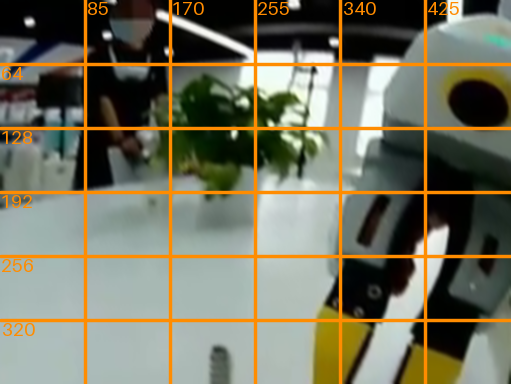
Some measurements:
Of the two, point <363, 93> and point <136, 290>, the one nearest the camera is point <136, 290>.
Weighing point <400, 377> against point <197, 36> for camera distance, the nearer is point <400, 377>.
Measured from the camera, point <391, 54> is 486.1 centimetres away.
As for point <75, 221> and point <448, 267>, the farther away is point <75, 221>.
